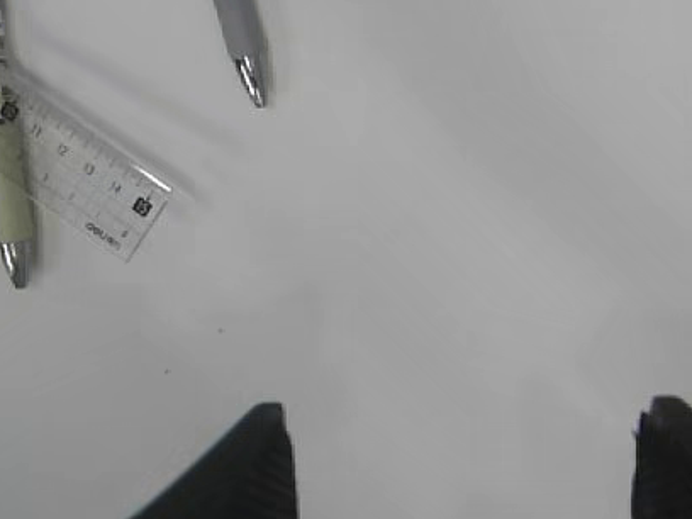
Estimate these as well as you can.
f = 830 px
- Splitting the image with a vertical line between the ruler @ column 77, row 172 and the grey pen @ column 231, row 0, is the ruler @ column 77, row 172 in the right or left part?
= left
- If the wrist turned the camera away from the ruler @ column 77, row 172, would it be turning left or right?
= right
